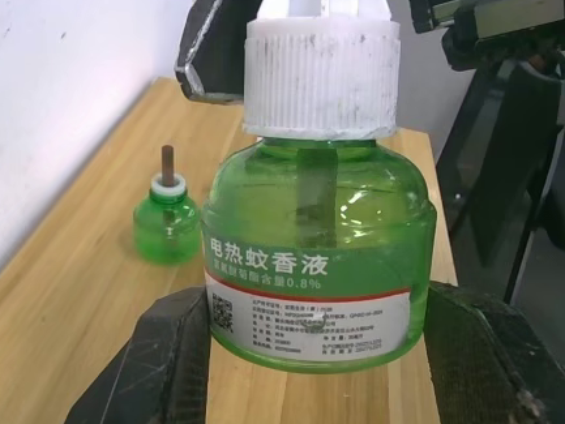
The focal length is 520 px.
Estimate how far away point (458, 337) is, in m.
0.083
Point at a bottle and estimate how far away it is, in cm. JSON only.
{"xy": [166, 219], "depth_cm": 29.7}
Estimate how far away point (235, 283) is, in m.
0.086
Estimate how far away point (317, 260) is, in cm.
8.0
